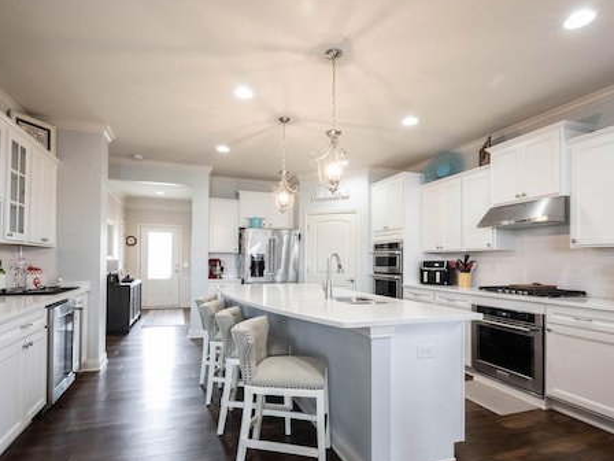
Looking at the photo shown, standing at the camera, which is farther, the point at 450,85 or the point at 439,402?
the point at 450,85

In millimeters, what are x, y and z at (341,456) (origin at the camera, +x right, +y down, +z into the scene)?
(208, 1351, 1934)

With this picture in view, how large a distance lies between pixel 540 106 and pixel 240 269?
456 centimetres

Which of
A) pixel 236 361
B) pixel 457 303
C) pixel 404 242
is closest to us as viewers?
pixel 236 361

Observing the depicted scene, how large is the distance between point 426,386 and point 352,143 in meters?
3.12

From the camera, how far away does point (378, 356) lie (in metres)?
1.72

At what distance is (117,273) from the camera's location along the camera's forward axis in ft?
19.9

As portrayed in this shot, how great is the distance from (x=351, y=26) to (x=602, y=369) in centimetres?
288

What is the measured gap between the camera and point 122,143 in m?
4.30

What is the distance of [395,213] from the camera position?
4.74 meters

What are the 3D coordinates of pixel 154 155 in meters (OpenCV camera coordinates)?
(-2.11, -1.01, 4.79)

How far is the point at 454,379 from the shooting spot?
1946mm

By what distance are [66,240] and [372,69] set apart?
3462mm

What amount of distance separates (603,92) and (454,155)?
164 cm

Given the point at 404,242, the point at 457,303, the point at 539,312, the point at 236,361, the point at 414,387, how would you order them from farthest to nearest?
the point at 404,242 > the point at 457,303 > the point at 539,312 > the point at 236,361 > the point at 414,387

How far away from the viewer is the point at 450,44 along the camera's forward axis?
237 centimetres

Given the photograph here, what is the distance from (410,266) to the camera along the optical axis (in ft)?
14.8

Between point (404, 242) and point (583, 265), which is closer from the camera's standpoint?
point (583, 265)

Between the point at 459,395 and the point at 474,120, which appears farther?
the point at 474,120

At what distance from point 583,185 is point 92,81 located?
409cm

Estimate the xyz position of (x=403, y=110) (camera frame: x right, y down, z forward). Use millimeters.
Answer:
(935, -1144, 3386)

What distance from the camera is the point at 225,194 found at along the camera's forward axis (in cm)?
598

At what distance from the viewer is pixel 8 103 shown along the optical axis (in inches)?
124
